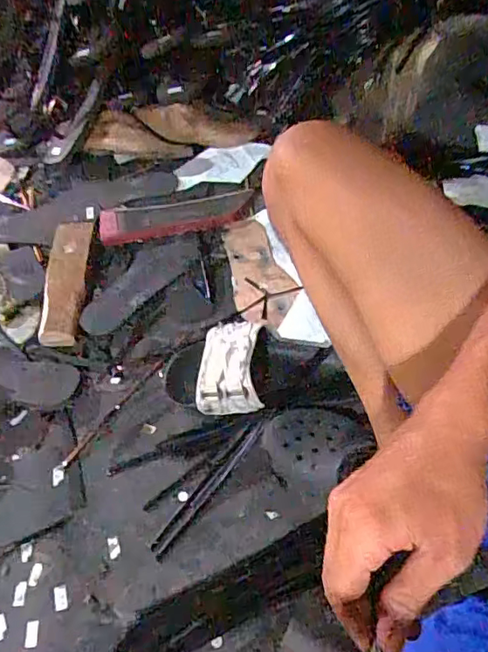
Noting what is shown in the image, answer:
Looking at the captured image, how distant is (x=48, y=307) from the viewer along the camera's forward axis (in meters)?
0.773

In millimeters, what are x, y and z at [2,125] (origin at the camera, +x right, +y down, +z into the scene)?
(-440, -365, 990)

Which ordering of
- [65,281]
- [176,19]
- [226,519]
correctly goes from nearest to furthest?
[226,519]
[176,19]
[65,281]

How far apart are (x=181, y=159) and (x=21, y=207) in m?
0.288

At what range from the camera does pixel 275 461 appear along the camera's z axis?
627mm

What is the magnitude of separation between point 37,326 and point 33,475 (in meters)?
0.214

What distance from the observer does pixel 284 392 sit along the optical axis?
0.650 m

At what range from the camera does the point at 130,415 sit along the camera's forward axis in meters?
0.688

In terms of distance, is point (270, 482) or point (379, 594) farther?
point (270, 482)

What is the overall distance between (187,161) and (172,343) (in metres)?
0.392

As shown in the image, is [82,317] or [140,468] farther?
[82,317]

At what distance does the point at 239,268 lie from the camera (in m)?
0.787

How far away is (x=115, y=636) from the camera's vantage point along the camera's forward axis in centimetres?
55.9

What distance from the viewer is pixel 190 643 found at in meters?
0.550

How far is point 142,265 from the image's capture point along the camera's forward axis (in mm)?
792

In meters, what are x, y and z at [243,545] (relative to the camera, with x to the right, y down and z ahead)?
(-0.001, 0.241, 0.597)

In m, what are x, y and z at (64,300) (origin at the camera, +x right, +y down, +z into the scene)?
(-0.255, -0.037, 0.771)

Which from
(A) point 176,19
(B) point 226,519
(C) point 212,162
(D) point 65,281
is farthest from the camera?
(C) point 212,162

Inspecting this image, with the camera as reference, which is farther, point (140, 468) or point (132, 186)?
point (132, 186)

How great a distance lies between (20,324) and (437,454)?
64.4cm

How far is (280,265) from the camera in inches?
31.24

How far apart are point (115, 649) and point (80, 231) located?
56.5 cm

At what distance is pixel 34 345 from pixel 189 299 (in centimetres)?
22.3
